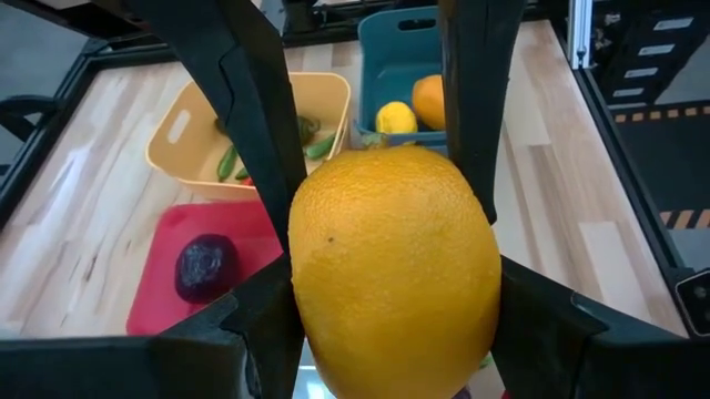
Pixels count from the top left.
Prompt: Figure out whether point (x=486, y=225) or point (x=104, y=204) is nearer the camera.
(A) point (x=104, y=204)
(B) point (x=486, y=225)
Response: B

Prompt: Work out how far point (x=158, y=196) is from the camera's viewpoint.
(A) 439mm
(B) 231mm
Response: A

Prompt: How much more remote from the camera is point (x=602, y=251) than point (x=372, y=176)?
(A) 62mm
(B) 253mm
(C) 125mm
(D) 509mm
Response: B

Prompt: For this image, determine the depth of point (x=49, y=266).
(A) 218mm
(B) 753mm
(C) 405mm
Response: C

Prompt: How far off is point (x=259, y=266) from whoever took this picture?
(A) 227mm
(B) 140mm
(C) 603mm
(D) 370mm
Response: D

